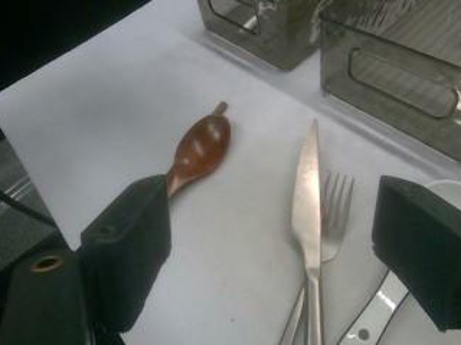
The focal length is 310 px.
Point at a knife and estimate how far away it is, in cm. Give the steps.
Location: (306, 199)
Edges: (293, 232), (320, 232)
Span in the image = 320 - 293 = 27 px
True span: about 1.9 cm
Distance from the camera = focal length * true span / span in the image = 310 * 1.9 / 27 = 21.8 cm
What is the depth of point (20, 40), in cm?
98.9
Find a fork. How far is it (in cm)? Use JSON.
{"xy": [336, 206], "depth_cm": 23.7}
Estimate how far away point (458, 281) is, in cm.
6.7
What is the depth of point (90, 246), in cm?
6.4
